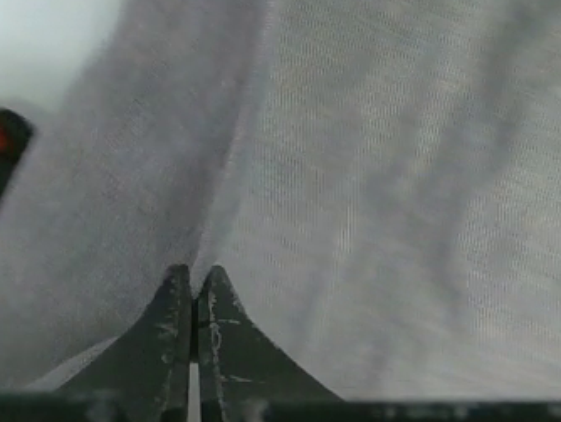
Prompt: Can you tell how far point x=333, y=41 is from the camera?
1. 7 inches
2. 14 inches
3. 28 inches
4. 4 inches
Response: 1. 7 inches

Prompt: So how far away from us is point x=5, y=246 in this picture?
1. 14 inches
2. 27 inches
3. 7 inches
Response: 3. 7 inches

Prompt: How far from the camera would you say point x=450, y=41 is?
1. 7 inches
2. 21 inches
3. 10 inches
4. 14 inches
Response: 1. 7 inches

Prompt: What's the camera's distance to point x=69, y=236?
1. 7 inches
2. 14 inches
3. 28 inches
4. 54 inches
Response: 1. 7 inches

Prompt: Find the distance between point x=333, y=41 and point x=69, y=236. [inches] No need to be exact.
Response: 4 inches.

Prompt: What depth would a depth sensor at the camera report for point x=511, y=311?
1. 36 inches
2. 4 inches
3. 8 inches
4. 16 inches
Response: 3. 8 inches

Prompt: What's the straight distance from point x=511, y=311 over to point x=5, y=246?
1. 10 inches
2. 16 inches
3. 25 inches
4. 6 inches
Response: 4. 6 inches

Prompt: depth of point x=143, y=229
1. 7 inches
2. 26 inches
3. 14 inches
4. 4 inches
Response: 1. 7 inches

